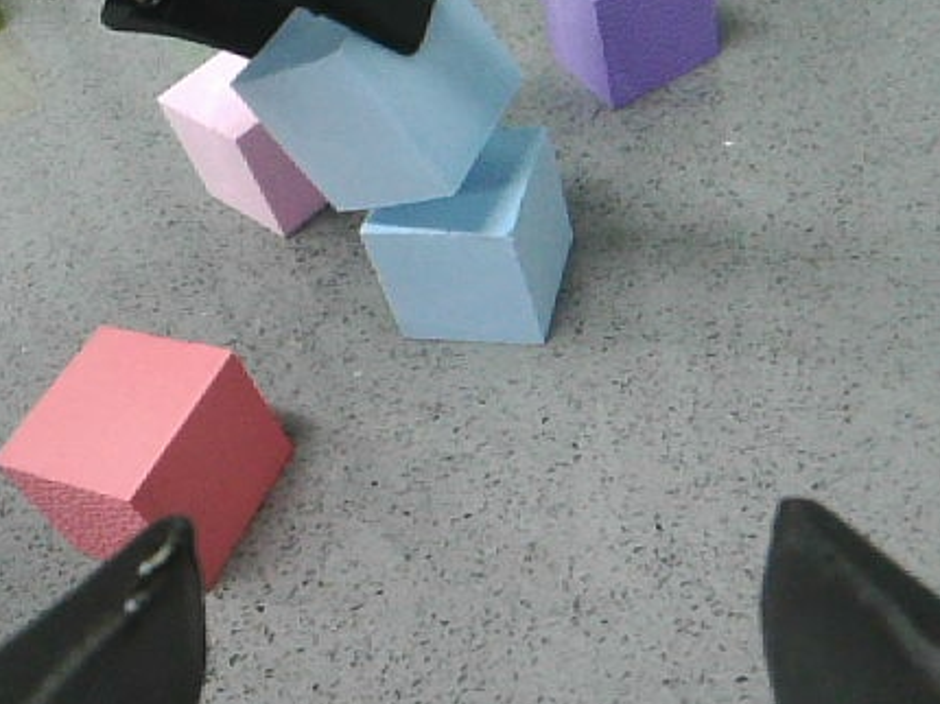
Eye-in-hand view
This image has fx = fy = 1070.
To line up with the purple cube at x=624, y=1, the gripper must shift right.
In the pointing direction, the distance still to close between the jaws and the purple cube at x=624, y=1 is 387 mm.
